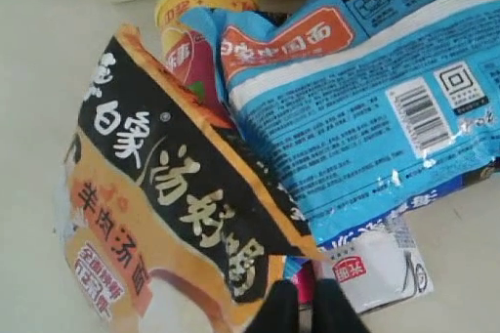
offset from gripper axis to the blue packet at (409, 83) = right 47 millimeters; up 40 millimeters
